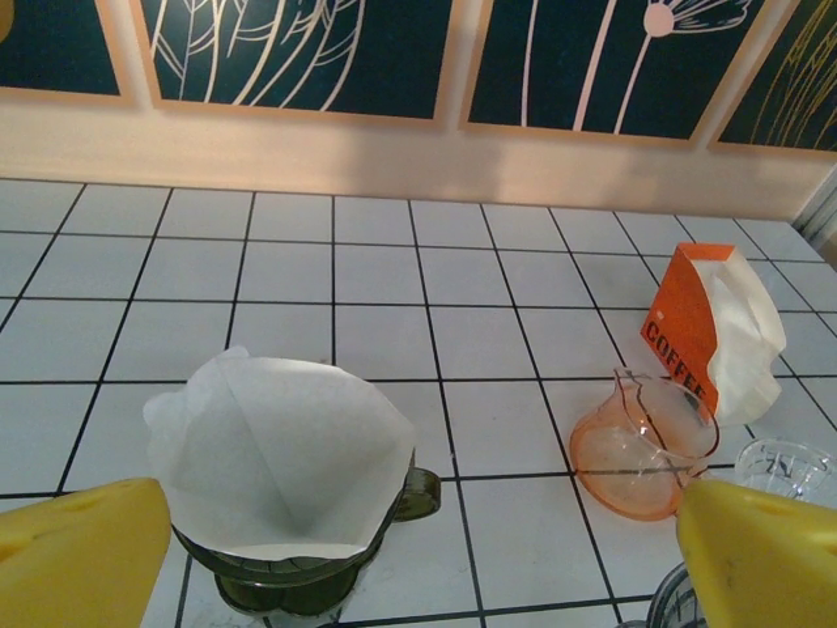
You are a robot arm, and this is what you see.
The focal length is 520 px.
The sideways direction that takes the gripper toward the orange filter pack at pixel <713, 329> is right.
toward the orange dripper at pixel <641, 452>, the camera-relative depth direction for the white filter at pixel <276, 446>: farther
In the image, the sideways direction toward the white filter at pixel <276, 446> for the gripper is left.
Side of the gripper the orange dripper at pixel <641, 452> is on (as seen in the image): right
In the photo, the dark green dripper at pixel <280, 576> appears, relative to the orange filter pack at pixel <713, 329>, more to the left.
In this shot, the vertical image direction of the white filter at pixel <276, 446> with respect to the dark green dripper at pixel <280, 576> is up.
